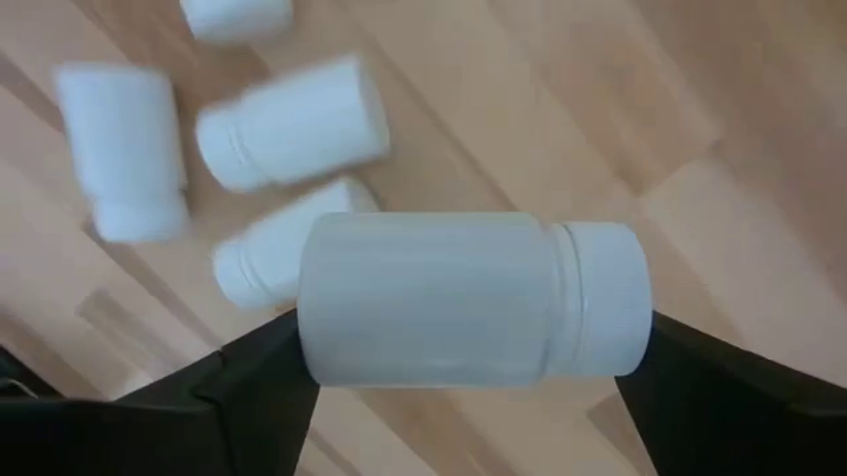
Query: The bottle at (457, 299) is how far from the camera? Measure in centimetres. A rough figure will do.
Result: It's 8 cm away.
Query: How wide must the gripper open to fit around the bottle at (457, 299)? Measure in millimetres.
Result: It's about 36 mm across.
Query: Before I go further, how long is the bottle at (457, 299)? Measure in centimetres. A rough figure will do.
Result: Somewhere around 7 cm.
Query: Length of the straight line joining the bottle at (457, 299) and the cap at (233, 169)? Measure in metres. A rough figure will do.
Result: Best guess: 0.13 m.
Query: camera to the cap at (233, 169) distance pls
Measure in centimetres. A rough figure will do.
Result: About 17 cm from the camera.
